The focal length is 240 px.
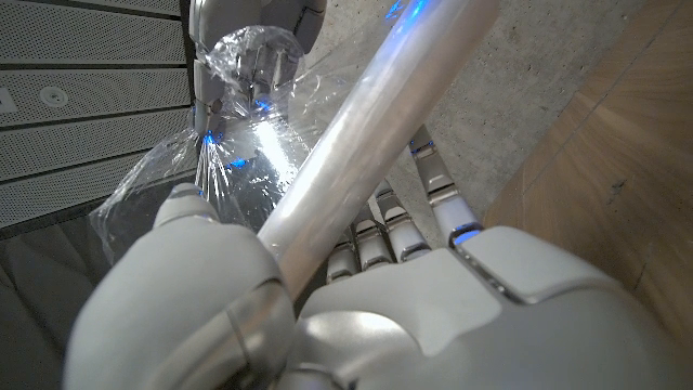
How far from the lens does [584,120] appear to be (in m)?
0.432

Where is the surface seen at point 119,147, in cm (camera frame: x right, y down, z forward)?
(-108.8, -24.2, 118.3)

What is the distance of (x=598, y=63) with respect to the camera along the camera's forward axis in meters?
0.555

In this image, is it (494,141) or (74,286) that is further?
(494,141)

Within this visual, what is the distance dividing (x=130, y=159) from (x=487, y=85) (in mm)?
1606

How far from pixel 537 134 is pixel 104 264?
112.5 centimetres

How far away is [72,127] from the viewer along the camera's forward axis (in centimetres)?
102.3

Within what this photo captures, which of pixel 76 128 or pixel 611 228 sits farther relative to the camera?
pixel 76 128

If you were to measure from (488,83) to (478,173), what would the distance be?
0.824 feet

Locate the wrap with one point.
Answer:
(234, 152)

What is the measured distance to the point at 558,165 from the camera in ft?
1.396

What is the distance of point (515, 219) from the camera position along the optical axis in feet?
1.574

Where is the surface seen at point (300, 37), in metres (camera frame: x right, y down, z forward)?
(-0.038, -0.140, 0.224)

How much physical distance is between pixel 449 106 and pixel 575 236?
0.617m

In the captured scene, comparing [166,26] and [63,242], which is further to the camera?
[166,26]

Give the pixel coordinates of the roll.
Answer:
[368,119]

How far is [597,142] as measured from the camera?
331mm

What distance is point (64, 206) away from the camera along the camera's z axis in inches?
42.22

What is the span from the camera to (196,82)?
19.6 centimetres
